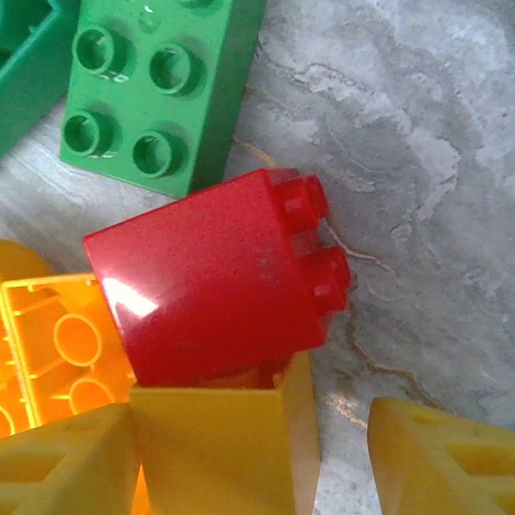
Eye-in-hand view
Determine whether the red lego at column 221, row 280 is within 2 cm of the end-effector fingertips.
No.
